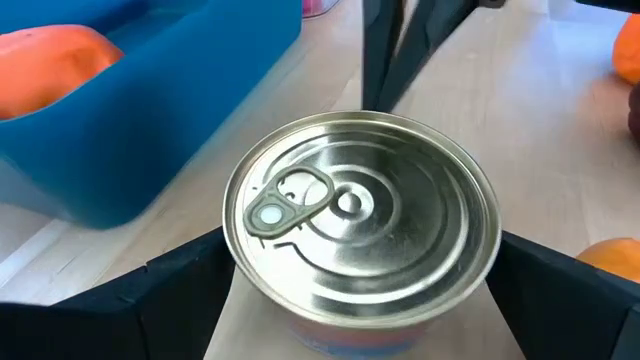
In the gripper's frame, what is the left/right and up/down move toward the blue bin near x=150, y=119?

Just 9.3cm to the left and 3.1cm up.

Along the approach vector, what's the offset from the TCP to the blue bin near x=150, y=119?

5.8cm forward.

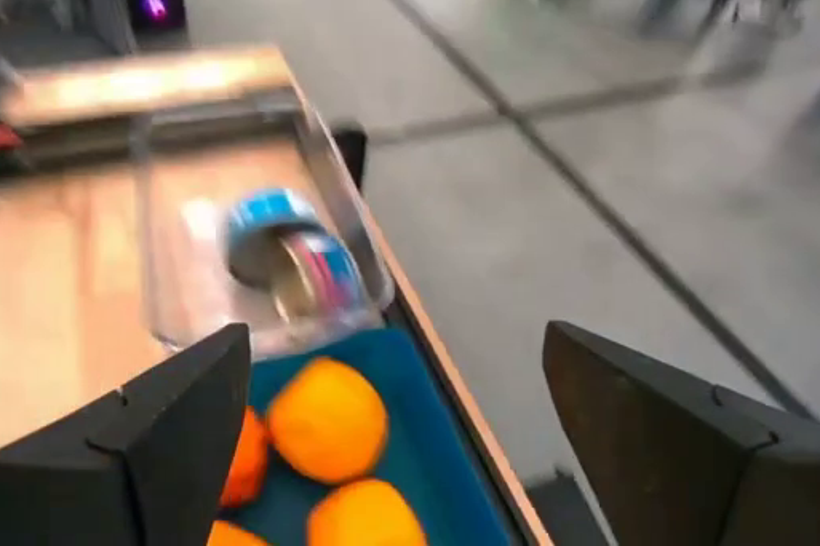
In the gripper's frame, what is the left/right and up/down move toward the oranges near x=322, y=419?

Just 3.0cm to the left and 14.7cm down.

Along the approach vector, what's the offset from the TCP to the oranges near x=322, y=419?

16.4cm forward.

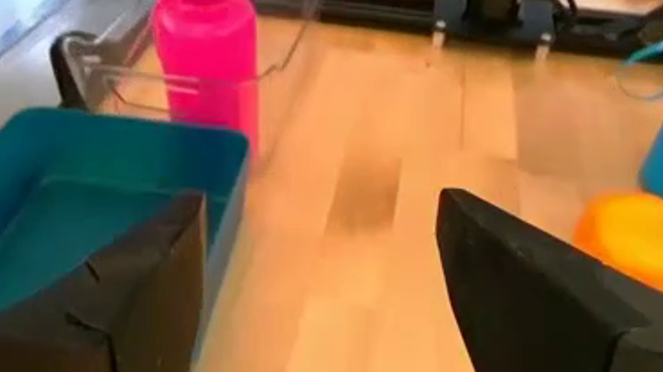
Along the approach vector, what's the offset from the TCP to the pink bottle near x=203, y=36?

28.9cm forward.

